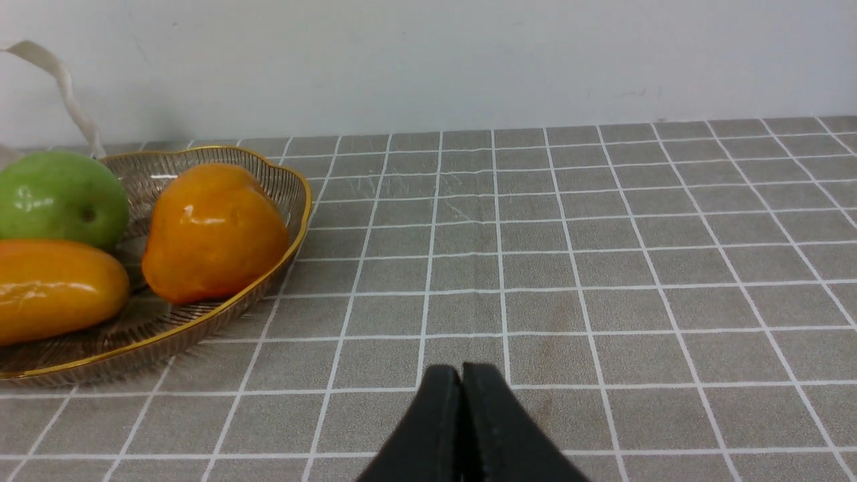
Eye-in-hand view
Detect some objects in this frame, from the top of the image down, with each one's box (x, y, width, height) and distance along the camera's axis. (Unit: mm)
- white ribbon: [0, 40, 106, 130]; 486 mm
- green apple: [0, 150, 129, 100]; 380 mm
- orange fruit: [142, 163, 148, 142]; 342 mm
- orange fruit: [0, 239, 130, 107]; 332 mm

